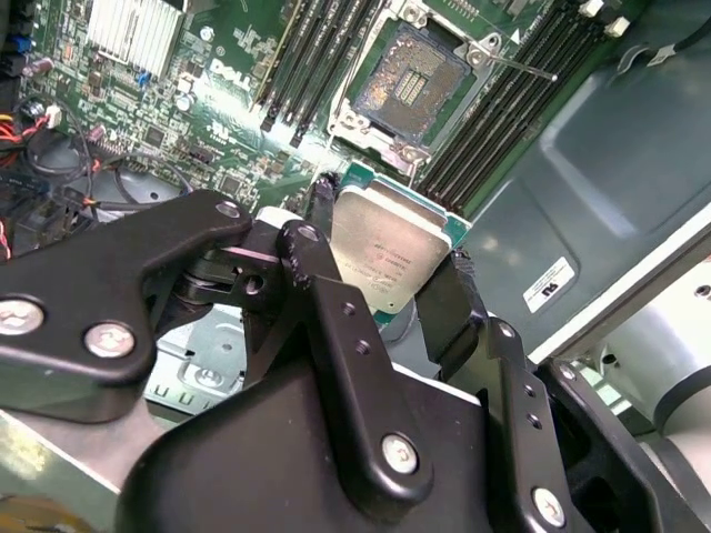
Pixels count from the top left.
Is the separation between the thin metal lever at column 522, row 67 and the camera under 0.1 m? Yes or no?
No.
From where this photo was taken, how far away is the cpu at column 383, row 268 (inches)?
6.0
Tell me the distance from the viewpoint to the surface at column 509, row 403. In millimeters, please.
89
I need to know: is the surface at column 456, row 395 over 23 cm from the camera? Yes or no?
No.
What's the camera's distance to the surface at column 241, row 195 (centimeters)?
32.2
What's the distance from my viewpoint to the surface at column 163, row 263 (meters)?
0.081
